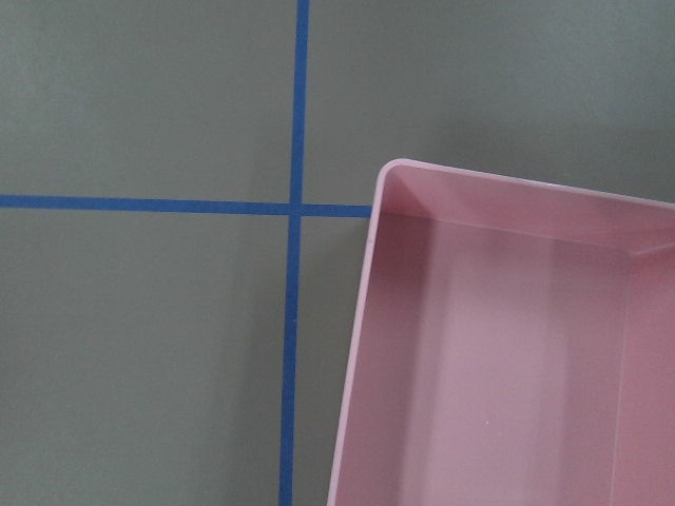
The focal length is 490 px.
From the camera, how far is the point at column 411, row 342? around 15.4in
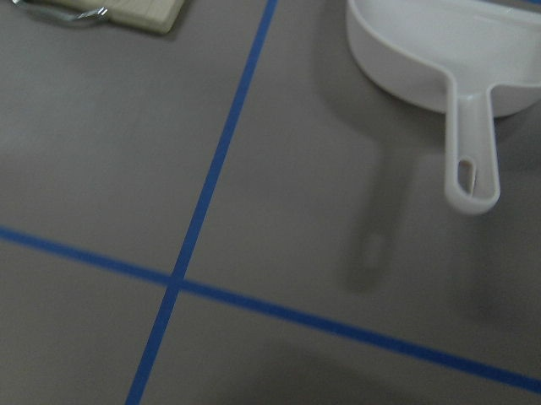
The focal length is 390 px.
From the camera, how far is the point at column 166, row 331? around 11.8in
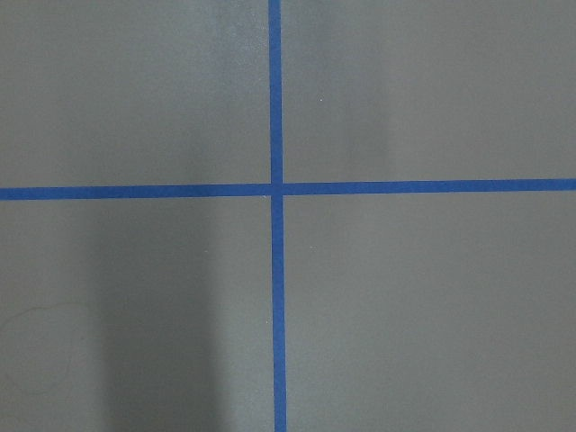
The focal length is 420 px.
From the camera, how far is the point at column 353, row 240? around 13.5in
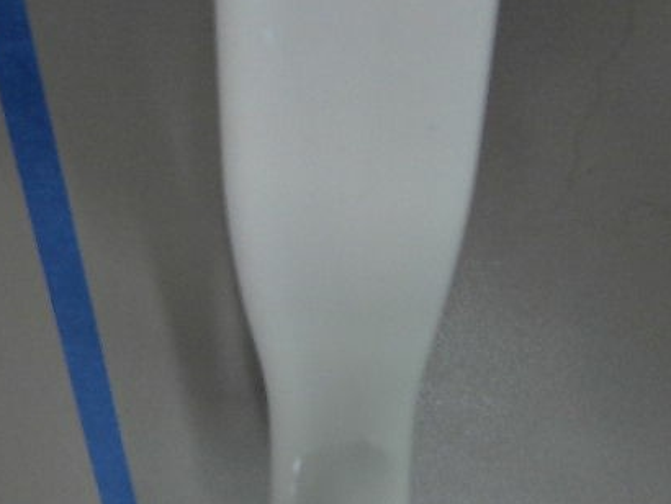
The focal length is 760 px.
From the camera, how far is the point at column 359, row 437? around 5.6in
